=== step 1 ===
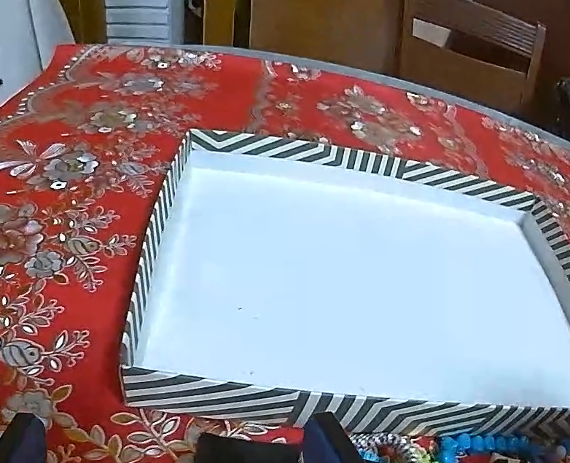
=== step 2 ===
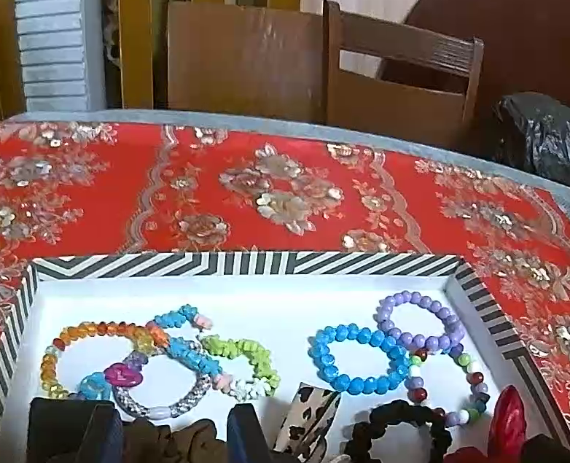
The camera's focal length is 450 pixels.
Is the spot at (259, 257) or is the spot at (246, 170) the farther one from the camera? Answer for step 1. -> the spot at (246, 170)
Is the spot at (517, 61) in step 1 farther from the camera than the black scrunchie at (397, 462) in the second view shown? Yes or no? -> yes
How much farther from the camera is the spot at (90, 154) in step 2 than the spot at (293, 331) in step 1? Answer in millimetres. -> 231 mm
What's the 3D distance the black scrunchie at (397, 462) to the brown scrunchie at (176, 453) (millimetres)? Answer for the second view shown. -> about 126 mm
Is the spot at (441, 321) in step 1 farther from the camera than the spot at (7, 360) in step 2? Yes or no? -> yes
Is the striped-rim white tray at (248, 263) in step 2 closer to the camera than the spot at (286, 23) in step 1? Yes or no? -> yes
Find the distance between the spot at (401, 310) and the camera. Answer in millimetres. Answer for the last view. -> about 334 mm
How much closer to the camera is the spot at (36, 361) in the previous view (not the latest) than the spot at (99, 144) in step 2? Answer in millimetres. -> 299 mm
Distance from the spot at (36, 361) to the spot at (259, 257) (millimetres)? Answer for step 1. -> about 152 mm
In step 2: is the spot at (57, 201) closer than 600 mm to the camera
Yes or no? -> yes
